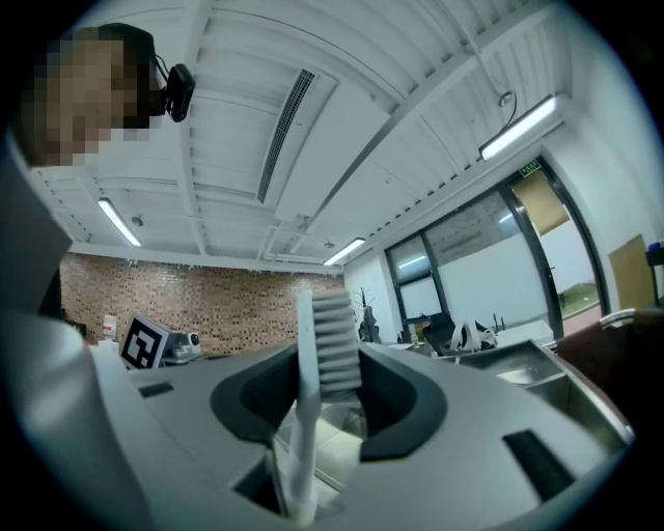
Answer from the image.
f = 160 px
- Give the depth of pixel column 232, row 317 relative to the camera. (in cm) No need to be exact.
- 285 centimetres
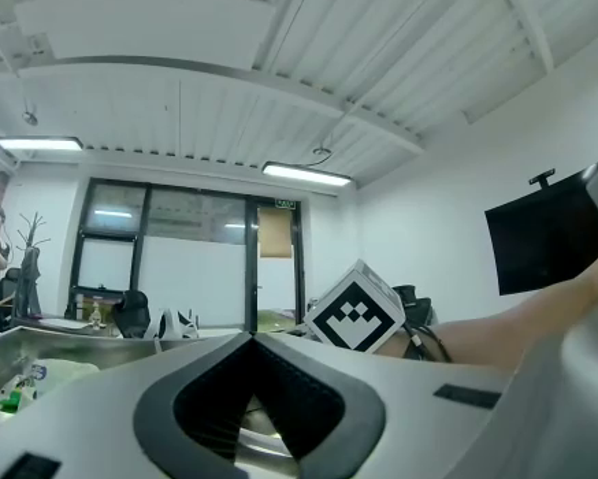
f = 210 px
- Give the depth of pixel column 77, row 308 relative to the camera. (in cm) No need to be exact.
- 180 centimetres
